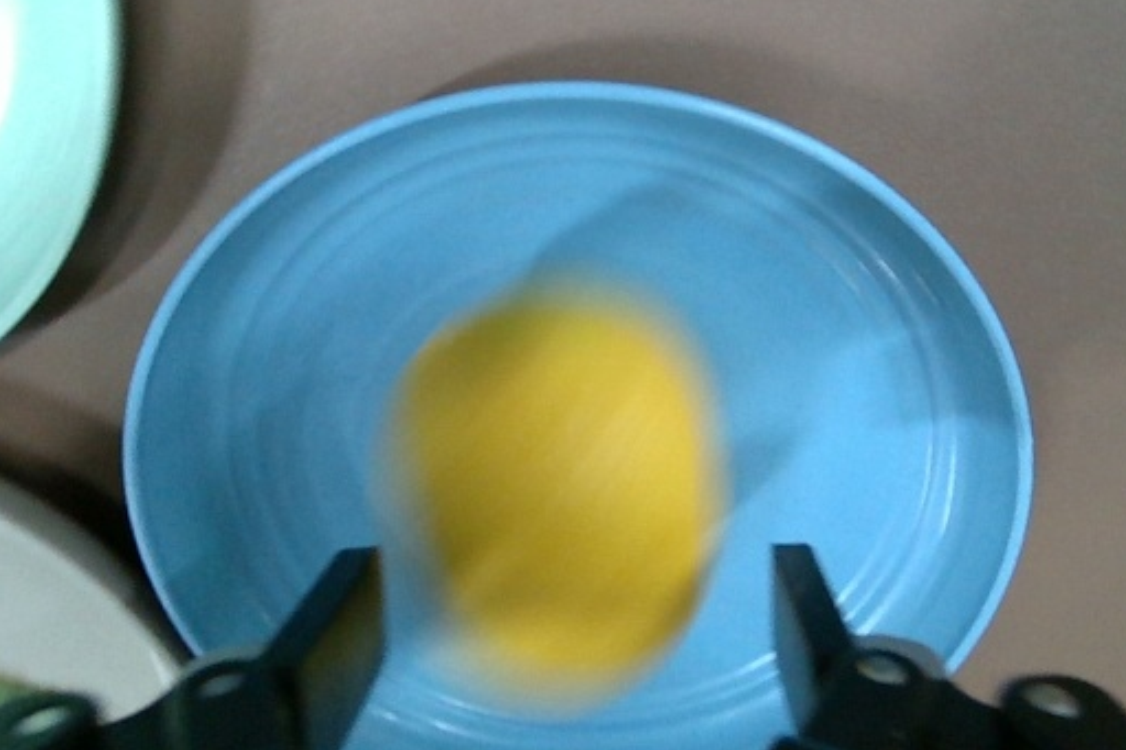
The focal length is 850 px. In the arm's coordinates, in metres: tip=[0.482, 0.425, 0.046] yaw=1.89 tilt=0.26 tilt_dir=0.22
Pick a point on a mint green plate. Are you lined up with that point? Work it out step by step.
Mint green plate: pixel (3, 62)
Going straight down, the gripper lands at: (590, 459)
Error right in the picture ≈ -0.119 m
Error up in the picture ≈ 0.092 m
Picture right, in the arm's axes = (cos(yaw), sin(yaw)) = (cos(1.89), sin(1.89)) = (-0.314, 0.949)
Picture up, in the arm's axes = (-sin(yaw), cos(yaw)) = (-0.949, -0.314)
Move = error right × picture right + error up × picture up = -0.119 × (-0.314, 0.949) + 0.092 × (-0.949, -0.314) = (-0.050, -0.142) m
New position = tip + move = (0.482, 0.425) + (-0.050, -0.142) = (0.432, 0.283) m
Distance to move = √((-0.050)² + (-0.142)²) = 0.151 m
Lined up (within 0.02 m)? 0.151 ≥ 0.02, so no
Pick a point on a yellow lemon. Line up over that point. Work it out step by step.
Yellow lemon: pixel (559, 482)
Going straight down, the gripper lands at: (590, 459)
Error right in the picture ≈ -0.008 m
Error up in the picture ≈ -0.006 m
Picture right, in the arm's axes = (cos(yaw), sin(yaw)) = (cos(1.89), sin(1.89)) = (-0.314, 0.949)
Picture up, in the arm's axes = (-sin(yaw), cos(yaw)) = (-0.949, -0.314)
Move = error right × picture right + error up × picture up = -0.008 × (-0.314, 0.949) + (-0.006) × (-0.949, -0.314) = (0.008, -0.006) m
New position = tip + move = (0.482, 0.425) + (0.008, -0.006) = (0.490, 0.419) m
Distance to move = √(0.008² + (-0.006)²) = 0.010 m
Lined up to begin with (within 0.02 m)? 0.010 < 0.02, so yes
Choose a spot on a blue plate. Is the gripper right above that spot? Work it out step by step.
Blue plate: pixel (871, 394)
Going straight down, the gripper lands at: (590, 459)
Error right in the picture ≈ 0.065 m
Error up in the picture ≈ 0.015 m
Picture right, in the arm's axes = (cos(yaw), sin(yaw)) = (cos(1.89), sin(1.89)) = (-0.314, 0.949)
Picture up, in the arm's axes = (-sin(yaw), cos(yaw)) = (-0.949, -0.314)
Move = error right × picture right + error up × picture up = 0.065 × (-0.314, 0.949) + 0.015 × (-0.949, -0.314) = (-0.035, 0.057) m
New position = tip + move = (0.482, 0.425) + (-0.035, 0.057) = (0.447, 0.482) m
Distance to move = √((-0.035)² + 0.057²) = 0.067 m
Lined up (within 0.02 m)? 0.067 ≥ 0.02, so no
